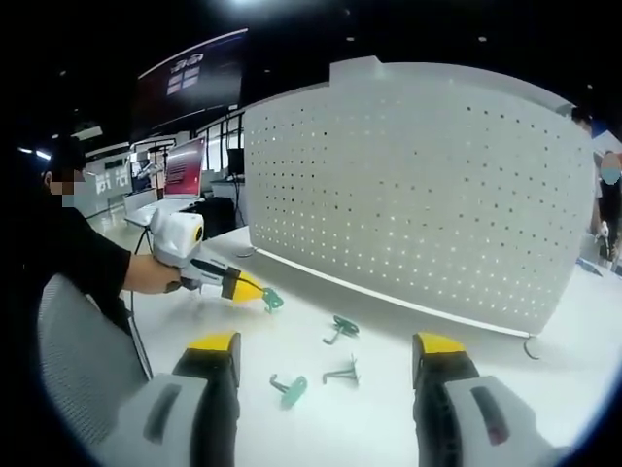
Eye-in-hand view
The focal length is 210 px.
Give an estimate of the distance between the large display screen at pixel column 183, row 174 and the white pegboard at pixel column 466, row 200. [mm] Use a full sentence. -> A string stretched from the large display screen at pixel column 183, row 174 to the white pegboard at pixel column 466, row 200 would measure 915 mm.
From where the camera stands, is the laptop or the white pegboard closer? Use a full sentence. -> In the depth comparison of the laptop and the white pegboard, the closer one is the white pegboard.
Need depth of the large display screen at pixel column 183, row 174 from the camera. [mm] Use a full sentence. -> The range from the camera to the large display screen at pixel column 183, row 174 is 675 mm.
